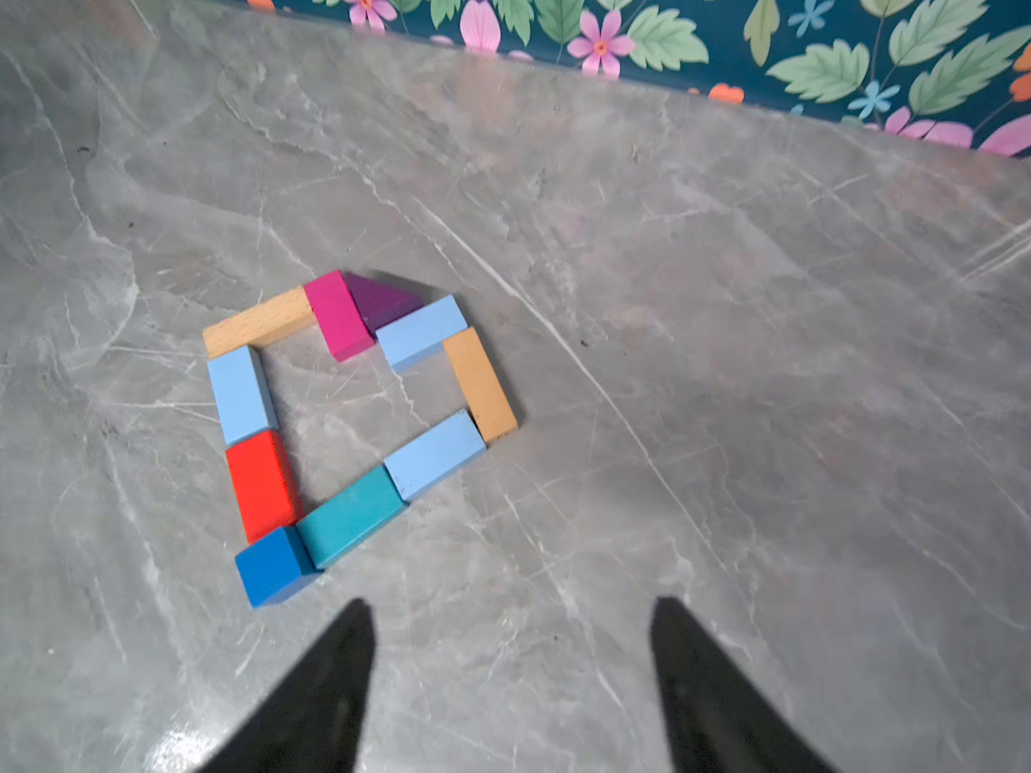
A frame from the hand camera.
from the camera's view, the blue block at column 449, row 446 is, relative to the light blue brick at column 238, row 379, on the right.
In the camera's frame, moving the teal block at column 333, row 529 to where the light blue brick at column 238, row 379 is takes 0.08 metres left, 0.09 metres up and 0.03 metres forward.
